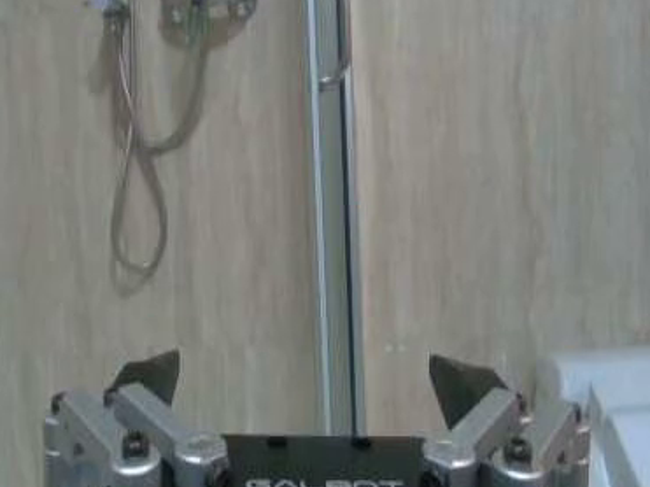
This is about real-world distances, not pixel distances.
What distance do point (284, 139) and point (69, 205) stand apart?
504 mm

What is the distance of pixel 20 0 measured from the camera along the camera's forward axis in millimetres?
1198

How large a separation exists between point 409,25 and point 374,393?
613 mm

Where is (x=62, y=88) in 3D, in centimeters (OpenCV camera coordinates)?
(-59.0, -26.1, 122.2)

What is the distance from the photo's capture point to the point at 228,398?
4.278ft

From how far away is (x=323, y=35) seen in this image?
2.704ft

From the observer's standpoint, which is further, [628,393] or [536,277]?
[536,277]

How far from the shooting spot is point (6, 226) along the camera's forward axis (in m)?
1.253

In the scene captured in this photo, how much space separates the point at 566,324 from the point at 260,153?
72.7cm

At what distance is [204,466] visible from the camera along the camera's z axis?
0.455 feet

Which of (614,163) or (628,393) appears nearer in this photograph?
(628,393)

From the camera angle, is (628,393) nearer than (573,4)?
Yes

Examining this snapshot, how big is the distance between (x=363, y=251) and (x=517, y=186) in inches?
13.73

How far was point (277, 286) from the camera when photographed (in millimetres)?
1277

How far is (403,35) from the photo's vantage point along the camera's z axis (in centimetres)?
122.7

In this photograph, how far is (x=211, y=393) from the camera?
4.274 ft

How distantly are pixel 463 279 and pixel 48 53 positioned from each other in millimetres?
999

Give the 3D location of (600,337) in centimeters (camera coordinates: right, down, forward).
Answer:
(59.7, 14.9, 130.9)

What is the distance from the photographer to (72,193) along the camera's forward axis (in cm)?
124.8

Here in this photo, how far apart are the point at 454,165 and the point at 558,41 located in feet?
0.960

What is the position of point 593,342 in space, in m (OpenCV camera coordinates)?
(0.582, 0.158, 1.309)
